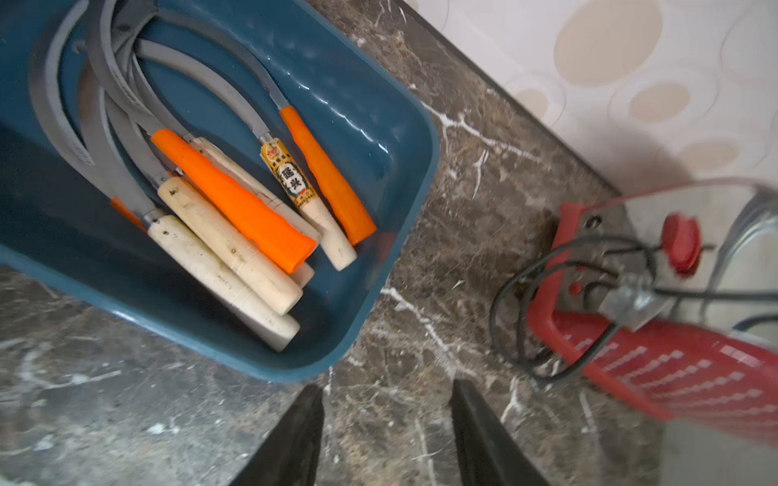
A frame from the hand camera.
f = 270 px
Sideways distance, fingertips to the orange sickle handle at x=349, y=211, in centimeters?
3.9 cm left, approximately.
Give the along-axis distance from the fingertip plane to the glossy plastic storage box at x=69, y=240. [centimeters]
Something like 10.4 cm.
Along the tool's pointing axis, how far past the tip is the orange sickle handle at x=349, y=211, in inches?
The orange sickle handle at x=349, y=211: 7.2 in.
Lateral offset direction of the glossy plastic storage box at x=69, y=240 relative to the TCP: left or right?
Left, that's it.
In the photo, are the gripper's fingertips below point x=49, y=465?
No.
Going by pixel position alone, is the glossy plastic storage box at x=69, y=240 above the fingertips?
Yes.
